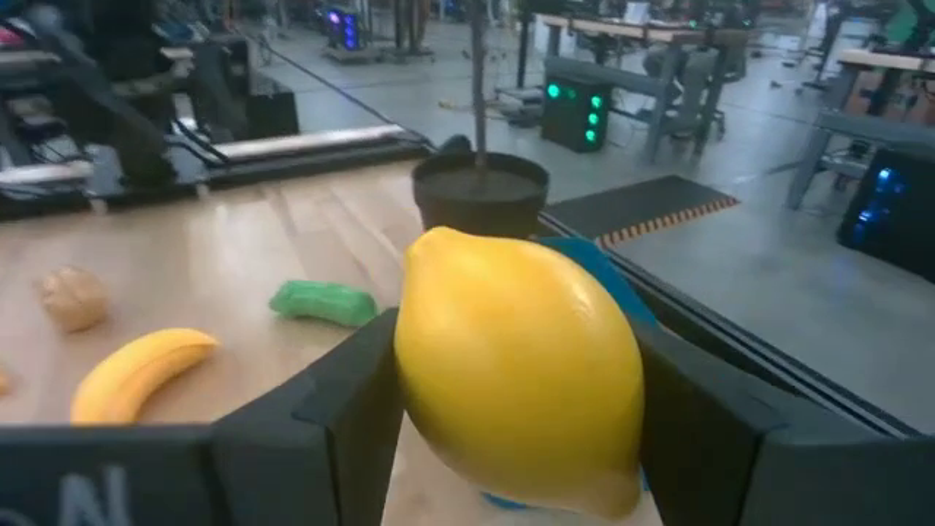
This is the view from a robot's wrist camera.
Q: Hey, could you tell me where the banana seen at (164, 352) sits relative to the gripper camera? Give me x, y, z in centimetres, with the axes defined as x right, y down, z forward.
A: (-20.0, 6.1, 31.3)
